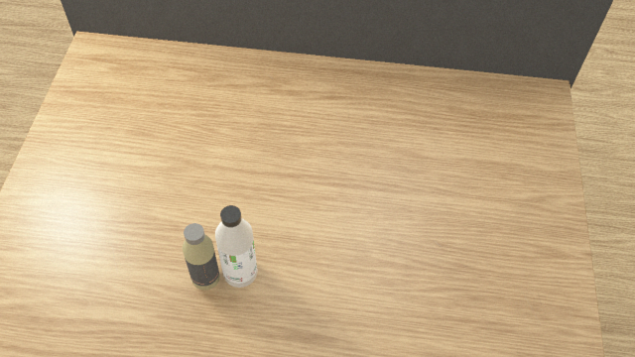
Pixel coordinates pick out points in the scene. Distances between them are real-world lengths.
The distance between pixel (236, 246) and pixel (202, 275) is 3.9 inches.
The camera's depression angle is 55 deg.
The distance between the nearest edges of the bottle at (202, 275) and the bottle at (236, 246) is 0.2 inches.
